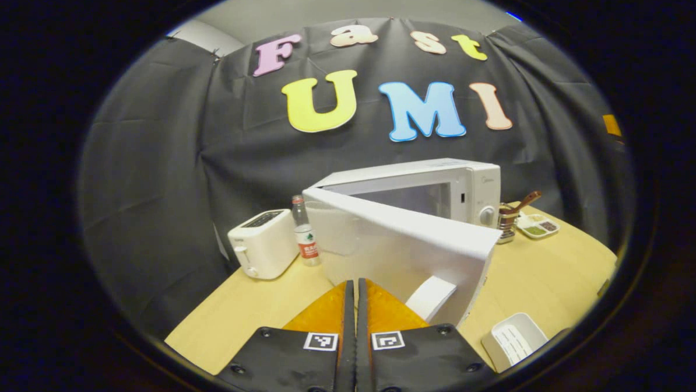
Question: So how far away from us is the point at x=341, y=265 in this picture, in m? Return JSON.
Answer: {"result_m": 0.286}

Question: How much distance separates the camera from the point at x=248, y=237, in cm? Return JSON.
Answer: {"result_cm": 42.3}

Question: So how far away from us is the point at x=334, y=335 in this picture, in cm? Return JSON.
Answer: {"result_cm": 6.5}

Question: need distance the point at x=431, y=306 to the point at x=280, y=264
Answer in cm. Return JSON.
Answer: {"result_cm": 49.6}

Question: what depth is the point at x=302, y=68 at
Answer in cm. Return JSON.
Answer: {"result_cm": 68.1}

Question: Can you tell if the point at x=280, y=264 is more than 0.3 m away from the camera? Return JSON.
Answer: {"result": true}

